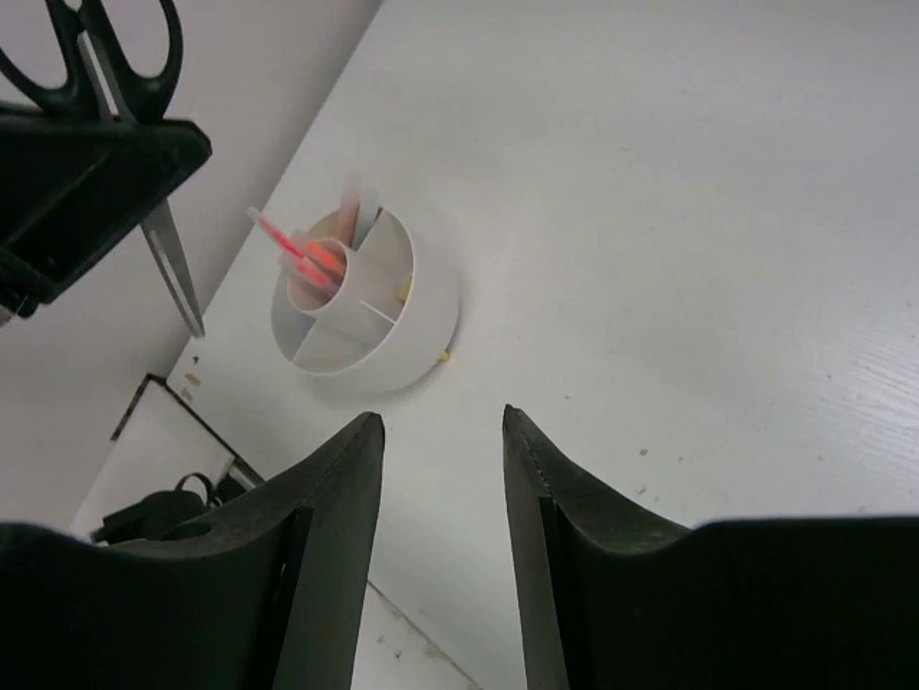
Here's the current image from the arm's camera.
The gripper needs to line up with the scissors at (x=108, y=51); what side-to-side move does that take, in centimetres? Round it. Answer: left 12
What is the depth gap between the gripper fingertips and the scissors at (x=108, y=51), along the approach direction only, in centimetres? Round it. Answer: 13
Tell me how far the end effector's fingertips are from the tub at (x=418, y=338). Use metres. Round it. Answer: 0.30
